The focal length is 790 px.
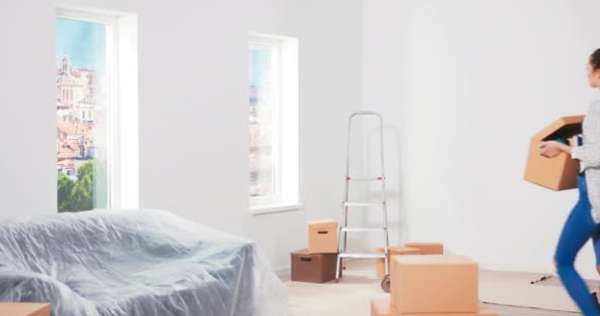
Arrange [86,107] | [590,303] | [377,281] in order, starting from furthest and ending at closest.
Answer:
[377,281] > [86,107] > [590,303]

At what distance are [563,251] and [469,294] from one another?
17.7 inches

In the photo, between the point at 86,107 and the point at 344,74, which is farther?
the point at 344,74

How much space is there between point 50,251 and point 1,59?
44.0 inches

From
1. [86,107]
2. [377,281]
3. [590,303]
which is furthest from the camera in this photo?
[377,281]

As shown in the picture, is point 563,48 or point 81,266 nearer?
point 81,266

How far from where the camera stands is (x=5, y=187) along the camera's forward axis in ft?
13.4

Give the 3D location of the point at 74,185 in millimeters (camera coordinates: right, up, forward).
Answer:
(-1361, -167, 4775)

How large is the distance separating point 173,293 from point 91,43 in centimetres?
198

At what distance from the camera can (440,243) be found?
6.42 m

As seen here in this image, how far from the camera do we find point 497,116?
20.3 feet

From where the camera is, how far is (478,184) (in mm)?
6307

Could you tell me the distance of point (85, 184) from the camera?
4841mm

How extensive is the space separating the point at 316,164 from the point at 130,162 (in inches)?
76.7

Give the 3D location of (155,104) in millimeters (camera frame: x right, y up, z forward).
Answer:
(-909, 338, 4963)

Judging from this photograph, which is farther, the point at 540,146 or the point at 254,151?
the point at 254,151

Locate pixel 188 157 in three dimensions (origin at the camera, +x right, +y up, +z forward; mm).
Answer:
(-735, 3, 5206)

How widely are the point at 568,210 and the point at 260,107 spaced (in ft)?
8.12

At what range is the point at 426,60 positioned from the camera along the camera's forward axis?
21.6 ft

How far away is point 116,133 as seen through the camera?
4967 millimetres

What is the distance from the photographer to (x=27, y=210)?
422cm

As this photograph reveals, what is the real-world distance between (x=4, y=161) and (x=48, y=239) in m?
0.68

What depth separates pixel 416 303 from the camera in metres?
3.48
